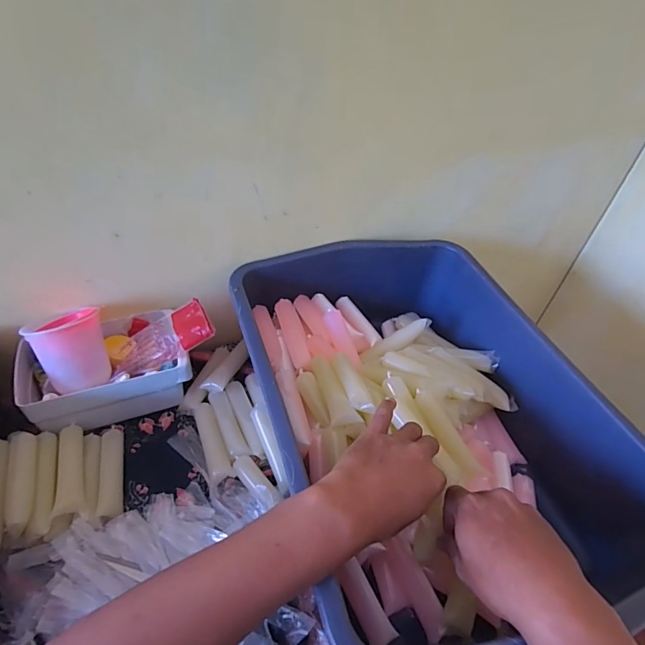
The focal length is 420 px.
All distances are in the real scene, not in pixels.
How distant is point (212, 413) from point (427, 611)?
32.4cm

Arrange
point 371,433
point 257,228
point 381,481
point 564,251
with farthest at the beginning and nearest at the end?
1. point 564,251
2. point 257,228
3. point 371,433
4. point 381,481

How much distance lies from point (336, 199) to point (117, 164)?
28.8 centimetres

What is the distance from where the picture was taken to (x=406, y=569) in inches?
16.80

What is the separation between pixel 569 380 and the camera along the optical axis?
0.498m

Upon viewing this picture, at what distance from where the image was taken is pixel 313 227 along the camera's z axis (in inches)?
23.70

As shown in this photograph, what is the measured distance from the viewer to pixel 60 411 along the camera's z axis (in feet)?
1.574

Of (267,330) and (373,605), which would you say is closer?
(373,605)

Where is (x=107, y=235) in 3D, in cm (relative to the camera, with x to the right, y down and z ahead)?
(-25.7, -10.3, 48.7)

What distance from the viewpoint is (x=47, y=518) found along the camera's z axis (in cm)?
40.7

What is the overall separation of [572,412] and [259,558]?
40.0 cm

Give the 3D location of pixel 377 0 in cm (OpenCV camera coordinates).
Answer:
(6.2, -37.1, 50.2)

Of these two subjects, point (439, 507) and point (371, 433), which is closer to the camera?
point (371, 433)

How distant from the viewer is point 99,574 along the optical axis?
39.4cm

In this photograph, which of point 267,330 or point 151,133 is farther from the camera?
point 267,330

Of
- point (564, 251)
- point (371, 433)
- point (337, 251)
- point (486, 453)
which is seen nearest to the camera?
point (371, 433)

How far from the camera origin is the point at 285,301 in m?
0.594

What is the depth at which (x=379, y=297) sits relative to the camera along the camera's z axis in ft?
2.216

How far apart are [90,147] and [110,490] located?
1.233 ft

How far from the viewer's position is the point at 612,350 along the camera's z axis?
0.936 m

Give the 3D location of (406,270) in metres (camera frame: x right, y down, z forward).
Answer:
(0.128, -0.081, 0.667)

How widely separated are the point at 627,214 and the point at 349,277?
585mm

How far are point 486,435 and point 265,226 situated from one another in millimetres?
401
